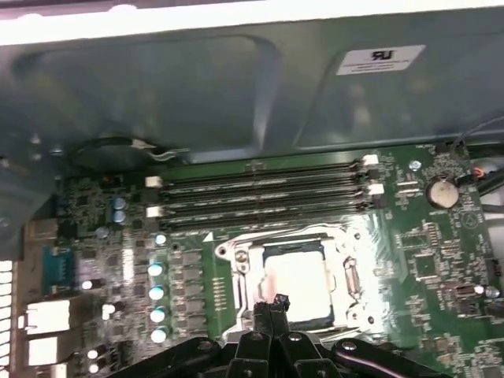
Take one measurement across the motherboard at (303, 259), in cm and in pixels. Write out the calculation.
Physical span ≈ 31.0 cm
Edge pixels: (35, 259), (498, 260)
Span in the image = √((498 − 35)² + (260 − 259)²) = 463 px
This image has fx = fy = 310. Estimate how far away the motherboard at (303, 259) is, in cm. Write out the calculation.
Depth = focal length × physical span / span in the image = 310 × 31.0 / 463 = 20.8 cm
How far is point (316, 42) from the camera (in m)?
0.109
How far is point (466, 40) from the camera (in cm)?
11.6
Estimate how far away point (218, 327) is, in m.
0.206
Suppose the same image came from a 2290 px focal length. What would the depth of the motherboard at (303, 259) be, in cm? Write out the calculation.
Depth = focal length × physical span / span in the image = 2290 × 31.0 / 463 = 153.3 cm
